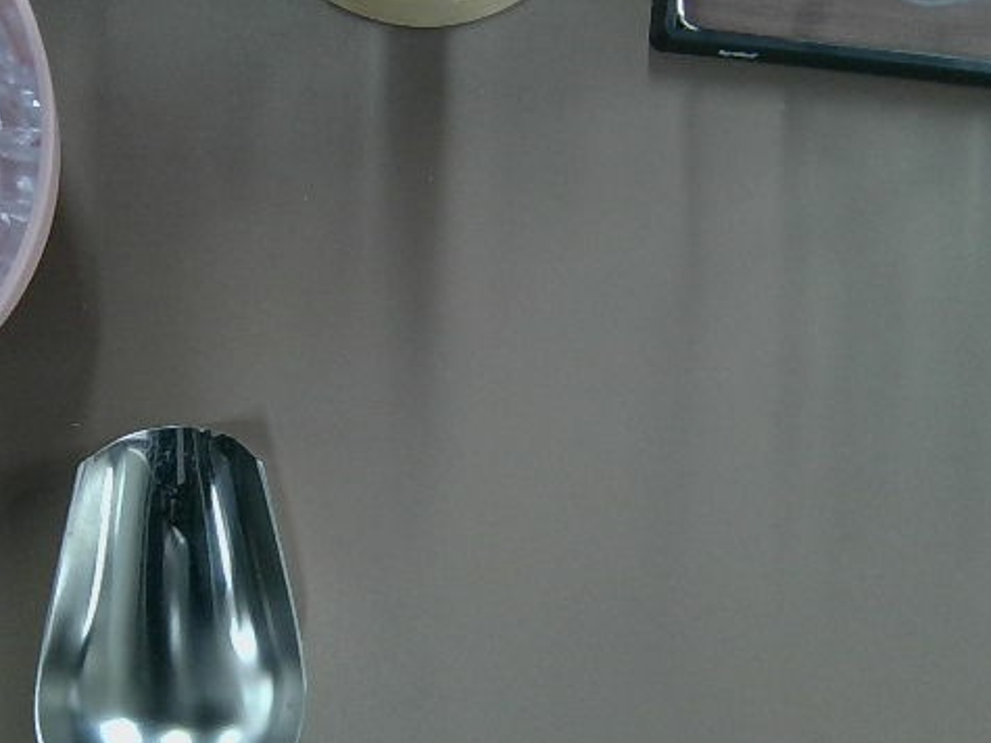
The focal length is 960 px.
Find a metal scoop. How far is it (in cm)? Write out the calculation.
Pixel: (170, 693)
Edge pixels: (38, 664), (301, 664)
Size in the image = 301 − 38 = 263 px
Physical size ≈ 9.5 cm
Distance from the camera = focal length × physical size ÷ size in the image = 960 × 9.5 ÷ 263 = 34.7 cm
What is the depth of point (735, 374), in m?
0.396
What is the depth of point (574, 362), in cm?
39.2
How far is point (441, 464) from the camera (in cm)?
39.0
